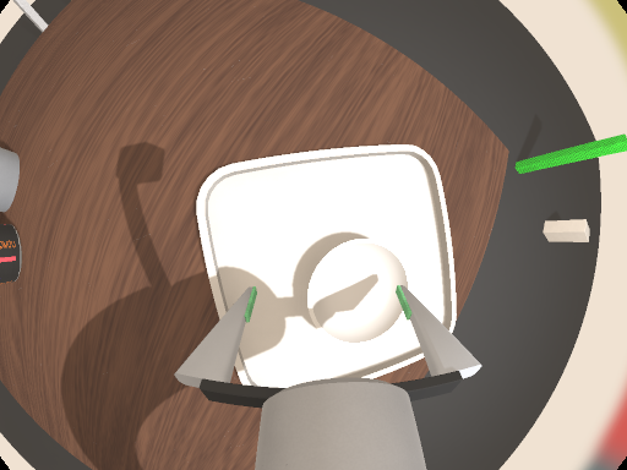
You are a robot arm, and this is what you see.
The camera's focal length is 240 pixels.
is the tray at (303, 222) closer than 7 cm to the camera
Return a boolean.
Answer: False
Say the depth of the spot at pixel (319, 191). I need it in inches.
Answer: 6.8 in
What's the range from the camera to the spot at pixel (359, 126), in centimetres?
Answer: 18.1 cm
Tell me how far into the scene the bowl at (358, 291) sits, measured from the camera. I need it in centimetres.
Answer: 17.3 cm
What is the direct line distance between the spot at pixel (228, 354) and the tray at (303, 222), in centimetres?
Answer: 10.2 cm
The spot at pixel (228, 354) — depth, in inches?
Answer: 4.1 in
